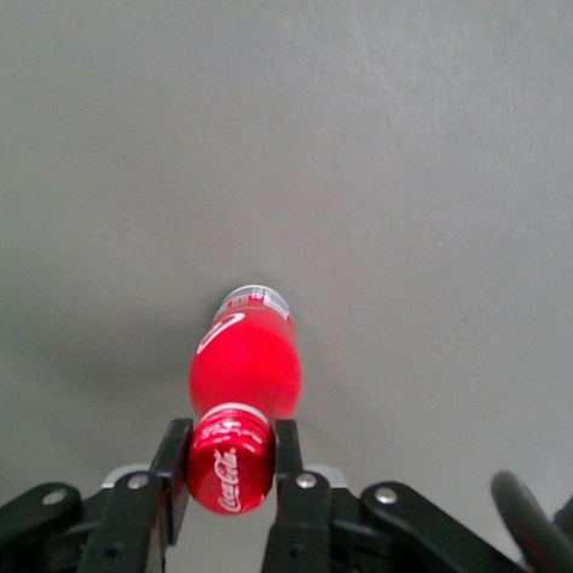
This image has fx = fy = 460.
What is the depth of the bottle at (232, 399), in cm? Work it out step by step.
Actual size ~ 4.3 cm
Edge pixels: (191, 398), (296, 401)
Size in the image = sqrt((296 - 191)**2 + (401 - 398)**2) = 105 px
Depth = focal length * actual size / size in the image = 460 * 4.3 / 105 = 18.8 cm
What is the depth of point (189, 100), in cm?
30.3
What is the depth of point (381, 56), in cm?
29.6
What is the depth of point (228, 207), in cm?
31.9
